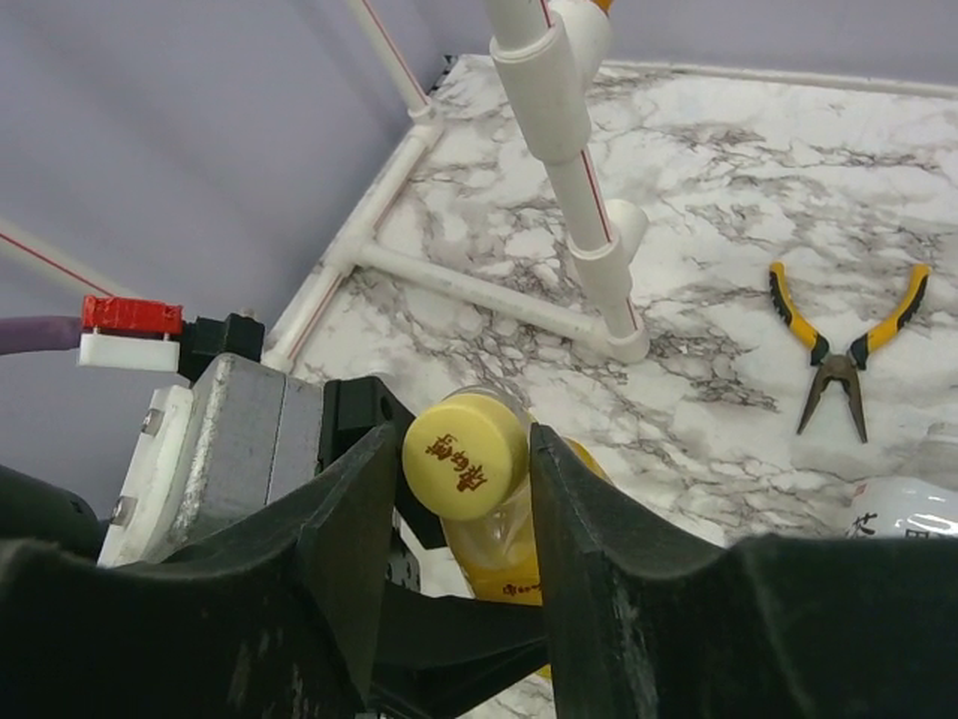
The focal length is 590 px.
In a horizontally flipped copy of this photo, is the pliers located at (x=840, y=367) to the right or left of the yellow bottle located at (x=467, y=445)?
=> Left.
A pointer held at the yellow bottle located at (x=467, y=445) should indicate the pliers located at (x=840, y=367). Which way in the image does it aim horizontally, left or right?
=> Right.
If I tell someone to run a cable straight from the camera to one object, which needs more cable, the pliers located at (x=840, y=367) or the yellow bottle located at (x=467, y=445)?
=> The pliers.
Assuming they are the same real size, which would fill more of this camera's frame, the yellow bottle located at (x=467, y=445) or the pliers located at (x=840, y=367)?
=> The yellow bottle.
